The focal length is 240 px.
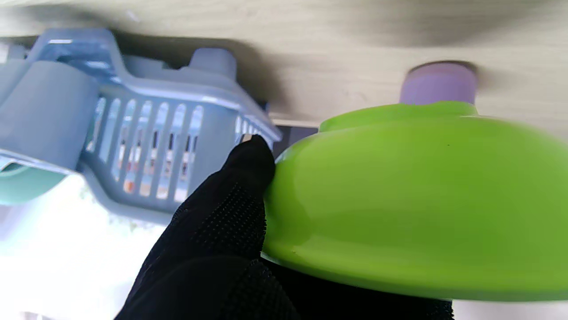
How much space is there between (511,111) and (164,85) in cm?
43.8

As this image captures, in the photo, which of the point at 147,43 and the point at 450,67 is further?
the point at 147,43

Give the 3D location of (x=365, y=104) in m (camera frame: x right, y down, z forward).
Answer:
(0.139, -0.093, 0.378)

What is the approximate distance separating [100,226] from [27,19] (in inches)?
29.69

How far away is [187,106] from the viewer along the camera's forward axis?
253mm

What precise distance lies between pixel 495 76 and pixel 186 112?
318 mm

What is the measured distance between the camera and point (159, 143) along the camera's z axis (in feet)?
0.84

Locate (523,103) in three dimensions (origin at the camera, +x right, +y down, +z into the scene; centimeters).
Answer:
(30.6, -7.5, 29.5)

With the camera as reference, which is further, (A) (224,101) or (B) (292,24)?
(A) (224,101)

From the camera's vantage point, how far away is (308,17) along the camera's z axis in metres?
0.20

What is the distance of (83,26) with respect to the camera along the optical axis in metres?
0.27

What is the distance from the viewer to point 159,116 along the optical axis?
25.9 cm

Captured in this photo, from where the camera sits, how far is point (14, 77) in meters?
0.24

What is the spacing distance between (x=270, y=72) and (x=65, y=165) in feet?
0.81

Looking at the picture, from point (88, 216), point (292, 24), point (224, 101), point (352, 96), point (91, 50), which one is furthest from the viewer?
point (88, 216)

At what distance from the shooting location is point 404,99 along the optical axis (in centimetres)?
25.1

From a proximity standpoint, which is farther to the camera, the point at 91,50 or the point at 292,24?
the point at 91,50

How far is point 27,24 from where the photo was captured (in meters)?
0.28

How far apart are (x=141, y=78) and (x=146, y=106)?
0.03 m

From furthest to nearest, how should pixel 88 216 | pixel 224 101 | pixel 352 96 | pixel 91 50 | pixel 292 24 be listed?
pixel 88 216 > pixel 352 96 > pixel 91 50 > pixel 224 101 > pixel 292 24

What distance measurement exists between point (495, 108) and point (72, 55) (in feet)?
1.82

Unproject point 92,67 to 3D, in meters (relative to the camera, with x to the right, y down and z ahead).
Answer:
(-0.244, -0.129, 0.321)

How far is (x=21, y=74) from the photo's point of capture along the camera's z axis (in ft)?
0.79
